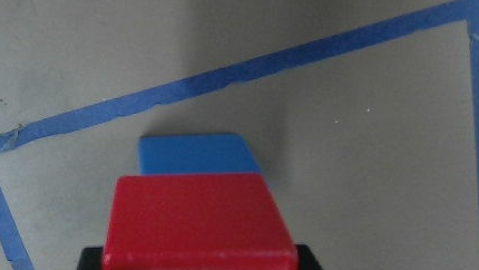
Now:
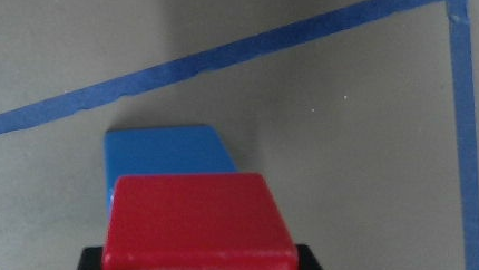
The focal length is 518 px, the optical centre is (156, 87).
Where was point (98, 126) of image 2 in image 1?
[133, 132]
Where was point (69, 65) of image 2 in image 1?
[108, 75]
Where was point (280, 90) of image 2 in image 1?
[305, 102]
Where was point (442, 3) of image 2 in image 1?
[463, 23]
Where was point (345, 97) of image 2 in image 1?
[368, 110]
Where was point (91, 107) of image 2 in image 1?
[127, 115]
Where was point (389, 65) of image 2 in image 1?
[411, 80]
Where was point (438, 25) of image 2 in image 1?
[459, 43]
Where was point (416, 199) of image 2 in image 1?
[434, 209]
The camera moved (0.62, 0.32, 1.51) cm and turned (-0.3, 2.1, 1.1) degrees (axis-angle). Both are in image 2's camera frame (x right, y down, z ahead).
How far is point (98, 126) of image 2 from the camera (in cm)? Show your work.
In image 1: (133, 132)
Lens distortion: small
Corrected for the turn = (133, 132) rotated by (0.3, -2.1, -1.1) degrees = (115, 130)
Shift in x = 115 − 98 = 17 px
Pixels from centre = 115 − 156 = -41 px
Depth = (focal length × move right − pixels from centre × move ahead) / shift = (518 × 0.62 − (-41) × 1.51) / 17 = (321.16 − (-61.91)) / 17 = 383.07 / 17 = 22.5 cm
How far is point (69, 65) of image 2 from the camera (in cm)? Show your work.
In image 1: (108, 75)
Lens distortion: small
Corrected for the turn = (108, 75) rotated by (0.3, -2.1, -1.1) degrees = (89, 73)
Shift in x = 89 − 69 = 20 px
Pixels from centre = 89 − 156 = -67 px
Depth = (focal length × move right − pixels from centre × move ahead) / shift = (518 × 0.62 − (-67) × 1.51) / 20 = (321.16 − (-101.17)) / 20 = 422.33 / 20 = 21.1 cm
